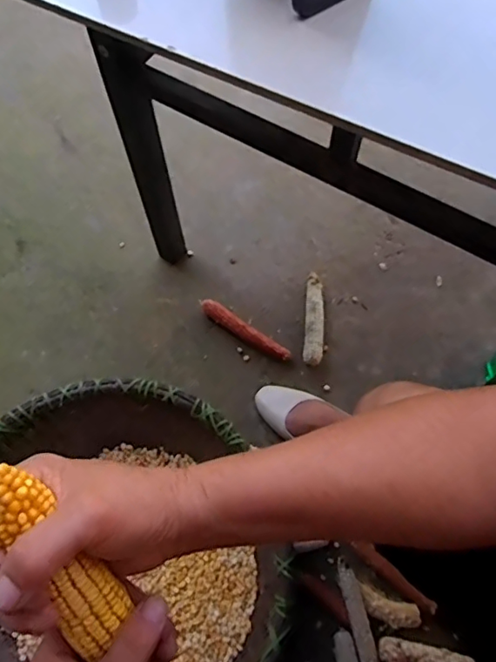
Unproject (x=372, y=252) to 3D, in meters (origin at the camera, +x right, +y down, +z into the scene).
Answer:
(0.236, -0.150, 0.992)

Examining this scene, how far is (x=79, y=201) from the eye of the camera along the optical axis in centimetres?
105.5

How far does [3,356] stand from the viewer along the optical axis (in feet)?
3.044

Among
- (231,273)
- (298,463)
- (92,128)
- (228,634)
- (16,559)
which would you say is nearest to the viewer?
(16,559)

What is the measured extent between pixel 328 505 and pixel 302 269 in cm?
72.8

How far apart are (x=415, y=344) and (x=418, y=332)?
0.076 ft

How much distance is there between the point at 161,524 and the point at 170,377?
64.1 centimetres

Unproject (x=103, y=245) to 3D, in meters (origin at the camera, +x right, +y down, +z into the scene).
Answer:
(-0.280, -0.167, 1.014)

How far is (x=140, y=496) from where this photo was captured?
10.31 inches

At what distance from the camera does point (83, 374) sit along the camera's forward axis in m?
0.891

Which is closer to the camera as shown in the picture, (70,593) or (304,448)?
(70,593)

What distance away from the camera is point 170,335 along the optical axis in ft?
3.032

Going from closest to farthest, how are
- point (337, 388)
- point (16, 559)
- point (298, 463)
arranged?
1. point (16, 559)
2. point (298, 463)
3. point (337, 388)

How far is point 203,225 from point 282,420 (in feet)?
1.374

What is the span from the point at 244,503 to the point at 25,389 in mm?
725

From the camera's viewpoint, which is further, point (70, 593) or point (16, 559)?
point (70, 593)

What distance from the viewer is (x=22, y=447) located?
0.777 meters

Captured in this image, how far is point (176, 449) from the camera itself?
826mm

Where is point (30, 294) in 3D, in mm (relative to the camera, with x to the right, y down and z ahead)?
(-409, -68, 982)

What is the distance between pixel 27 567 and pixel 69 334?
2.478 feet

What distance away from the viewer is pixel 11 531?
0.782 feet

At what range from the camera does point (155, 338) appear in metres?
0.919
